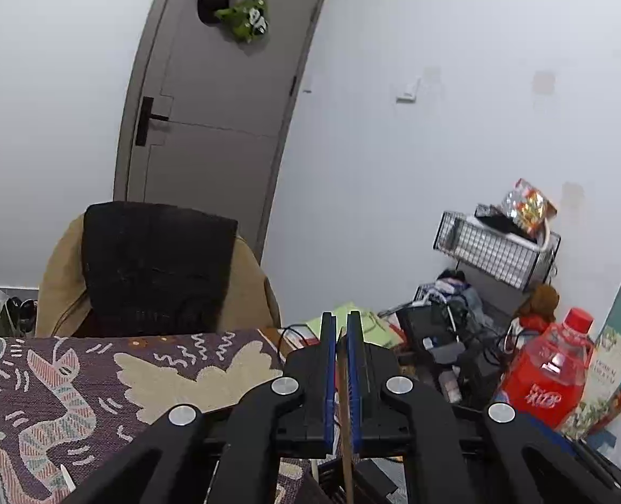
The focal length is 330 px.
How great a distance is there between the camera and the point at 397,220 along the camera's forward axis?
41.96 inches

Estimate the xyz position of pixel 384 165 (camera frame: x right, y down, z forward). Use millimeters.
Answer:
(257, -305, 1115)

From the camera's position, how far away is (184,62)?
131.0cm

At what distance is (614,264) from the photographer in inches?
18.93

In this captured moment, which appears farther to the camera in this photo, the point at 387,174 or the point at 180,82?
the point at 180,82

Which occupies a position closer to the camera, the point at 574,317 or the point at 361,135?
the point at 574,317

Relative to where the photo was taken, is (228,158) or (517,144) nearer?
(517,144)

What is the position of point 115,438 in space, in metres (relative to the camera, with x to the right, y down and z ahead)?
(-0.248, 0.233, 0.311)

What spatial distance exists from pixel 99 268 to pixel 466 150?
3.075ft

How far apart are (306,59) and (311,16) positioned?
10.35 inches

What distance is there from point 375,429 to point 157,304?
22.24 inches

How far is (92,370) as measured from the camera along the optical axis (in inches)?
15.59

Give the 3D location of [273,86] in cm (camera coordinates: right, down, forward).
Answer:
(-21.0, -87.1, 158.4)

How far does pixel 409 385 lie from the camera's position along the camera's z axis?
3.14 inches

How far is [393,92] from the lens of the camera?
1.06 meters

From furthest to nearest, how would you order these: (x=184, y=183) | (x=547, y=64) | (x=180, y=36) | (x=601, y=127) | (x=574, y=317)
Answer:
(x=184, y=183), (x=180, y=36), (x=547, y=64), (x=601, y=127), (x=574, y=317)

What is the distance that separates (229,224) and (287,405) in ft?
2.06

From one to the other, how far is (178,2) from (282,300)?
64.35 inches

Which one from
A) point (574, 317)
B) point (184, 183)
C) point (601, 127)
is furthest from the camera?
point (184, 183)

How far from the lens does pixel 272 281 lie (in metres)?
1.86

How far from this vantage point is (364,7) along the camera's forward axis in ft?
3.86

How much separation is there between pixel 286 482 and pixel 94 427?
0.827ft

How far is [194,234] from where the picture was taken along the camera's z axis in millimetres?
619
